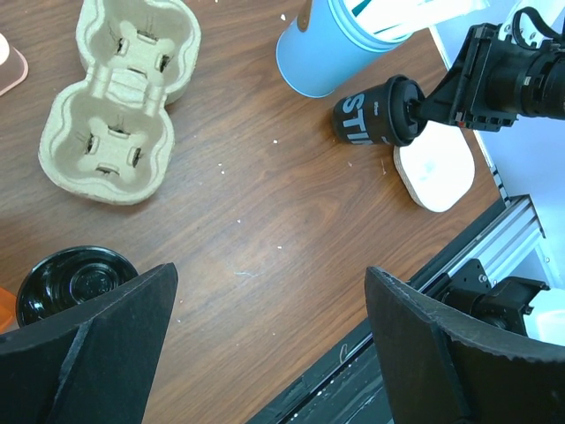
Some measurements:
Which is the far one, the spot at (x=428, y=186) or the spot at (x=21, y=90)?
(A) the spot at (x=428, y=186) (B) the spot at (x=21, y=90)
Answer: A
Tell me which of the spot at (x=536, y=53) and the spot at (x=487, y=230) sits nearer to the lens.
(A) the spot at (x=487, y=230) (B) the spot at (x=536, y=53)
Answer: B
What depth does the camera see the spot at (x=324, y=319) at?
(A) 22 cm (B) 48 cm
Answer: B
